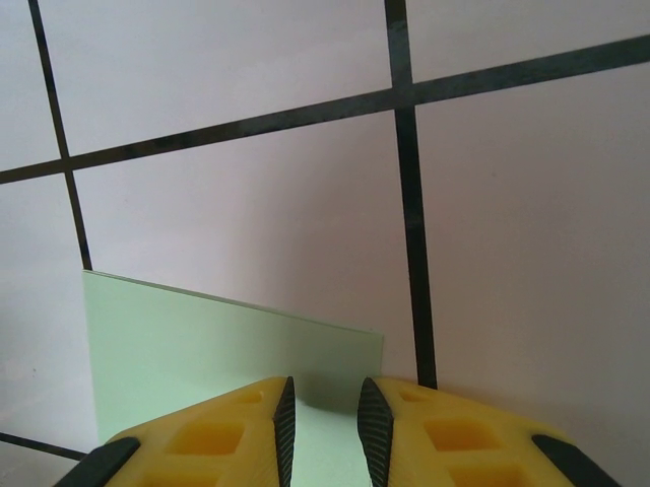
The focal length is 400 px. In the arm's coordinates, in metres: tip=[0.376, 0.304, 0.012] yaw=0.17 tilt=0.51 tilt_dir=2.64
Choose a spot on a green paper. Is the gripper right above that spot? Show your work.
Green paper: pixel (170, 349)
Spot straight below the gripper: (337, 391)
Offset right in the image ≈ -0.051 m
Offset up in the image ≈ 0.003 m
Image right, in the arm's axes = (cos(yaw), sin(yaw)) = (cos(0.17), sin(0.17)) = (0.986, 0.169)
Image up, in the arm's axes = (-sin(yaw), cos(yaw)) = (-0.169, 0.986)
Move = offset right · image right + offset up · image up = -0.051 · (0.986, 0.169) + 0.003 · (-0.169, 0.986) = (-0.051, -0.006) m
New position = tip + move = (0.376, 0.304) + (-0.051, -0.006) = (0.325, 0.298) m
Length of the move = √((-0.051)² + (-0.006)²) = 0.051 m
Lined up (within 0.02 m)? 0.051 ≥ 0.02, so no
